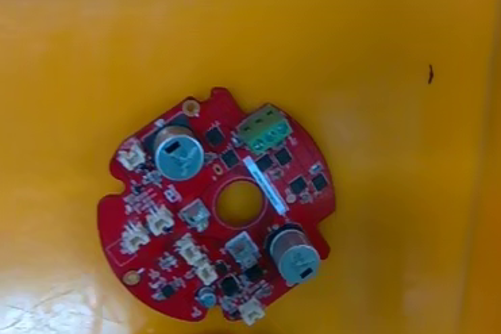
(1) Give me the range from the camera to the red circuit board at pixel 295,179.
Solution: 207 mm
